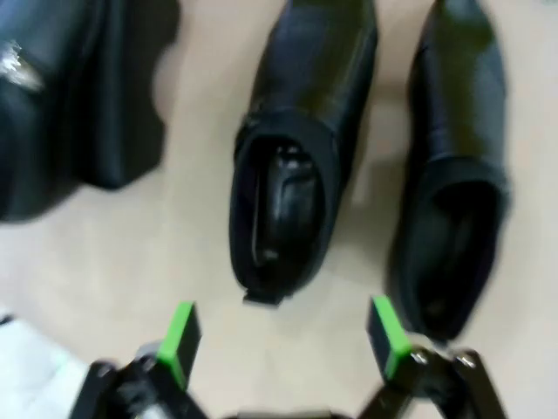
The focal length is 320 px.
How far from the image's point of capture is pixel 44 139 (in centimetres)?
17.9

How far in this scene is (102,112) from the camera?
215 mm

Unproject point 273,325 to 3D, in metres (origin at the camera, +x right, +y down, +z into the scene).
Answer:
(-0.006, 0.111, 0.310)

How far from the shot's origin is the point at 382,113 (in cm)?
24.0

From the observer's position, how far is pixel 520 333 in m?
0.248

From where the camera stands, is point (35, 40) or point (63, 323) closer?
point (35, 40)

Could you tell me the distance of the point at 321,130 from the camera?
0.167m

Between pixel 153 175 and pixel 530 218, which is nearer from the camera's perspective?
pixel 530 218

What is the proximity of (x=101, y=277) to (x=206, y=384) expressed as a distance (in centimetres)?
19.1

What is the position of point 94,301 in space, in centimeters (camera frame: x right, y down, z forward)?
(-25.3, 11.7, 37.3)

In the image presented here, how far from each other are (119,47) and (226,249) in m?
0.204

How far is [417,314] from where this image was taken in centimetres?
17.8

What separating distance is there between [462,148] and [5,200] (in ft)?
0.993

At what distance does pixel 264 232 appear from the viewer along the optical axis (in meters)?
0.209

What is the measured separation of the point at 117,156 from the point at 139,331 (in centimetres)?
24.0

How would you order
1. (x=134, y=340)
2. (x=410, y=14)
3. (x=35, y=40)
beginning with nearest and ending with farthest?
(x=35, y=40) < (x=410, y=14) < (x=134, y=340)

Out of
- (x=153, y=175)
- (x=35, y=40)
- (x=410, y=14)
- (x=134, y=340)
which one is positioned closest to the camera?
(x=35, y=40)

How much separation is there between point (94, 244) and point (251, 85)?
0.881 ft

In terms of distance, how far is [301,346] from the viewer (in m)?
0.309

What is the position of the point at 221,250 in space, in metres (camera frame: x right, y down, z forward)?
(-0.055, 0.033, 0.303)

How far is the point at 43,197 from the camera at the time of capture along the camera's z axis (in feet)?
0.656

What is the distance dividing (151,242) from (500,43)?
1.294 ft

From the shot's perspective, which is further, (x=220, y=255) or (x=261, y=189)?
(x=220, y=255)
